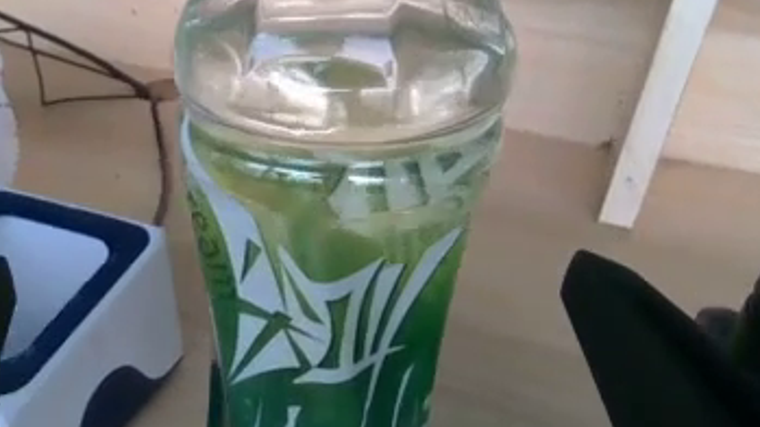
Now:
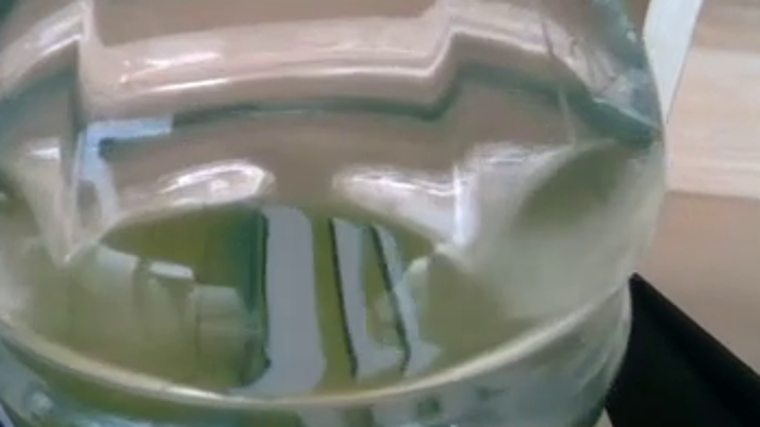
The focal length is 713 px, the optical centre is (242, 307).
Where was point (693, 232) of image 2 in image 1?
[707, 198]
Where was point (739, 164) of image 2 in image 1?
out of view
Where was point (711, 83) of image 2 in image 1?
[743, 67]
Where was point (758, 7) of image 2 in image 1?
out of view
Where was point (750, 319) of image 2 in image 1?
[735, 271]
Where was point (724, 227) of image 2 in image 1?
[736, 196]
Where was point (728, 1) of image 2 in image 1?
out of view
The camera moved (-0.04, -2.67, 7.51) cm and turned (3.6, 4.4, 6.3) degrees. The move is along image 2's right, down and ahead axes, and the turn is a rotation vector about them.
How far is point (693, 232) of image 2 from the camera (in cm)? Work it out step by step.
Match in image 1: (707, 198)
Lens distortion: small
Without the rotation = (707, 198) rotated by (-3.6, -4.4, -6.3) degrees = (617, 203)
Parallax in x = 617 − 693 = -76 px
Pixels from centre = 617 − 242 = 375 px
Depth = (focal length × move right − pixels from centre × move ahead) / parallax = (713 × (-0.04) − 375 × 7.51) / (-76) = (-28.52 − 2816.25) / (-76) = -2844.77 / (-76) = 37.4 cm
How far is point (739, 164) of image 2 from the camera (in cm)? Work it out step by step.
Match in image 1: out of view, so can't triangulate
Estimated depth ≈ 39.0 cm
